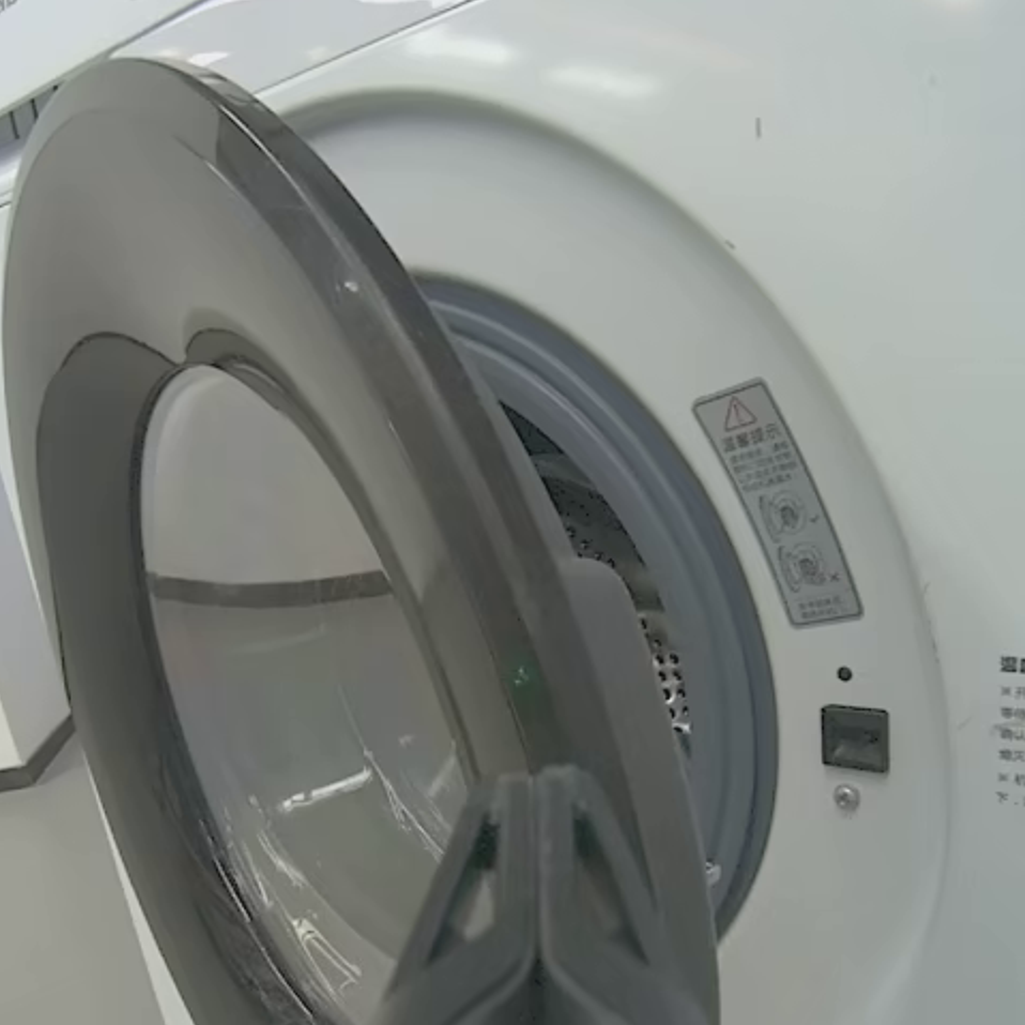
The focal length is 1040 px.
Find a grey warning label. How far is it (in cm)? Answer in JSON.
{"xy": [782, 501], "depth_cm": 32.3}
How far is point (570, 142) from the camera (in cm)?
31.1
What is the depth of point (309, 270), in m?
0.21
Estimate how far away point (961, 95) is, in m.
0.24
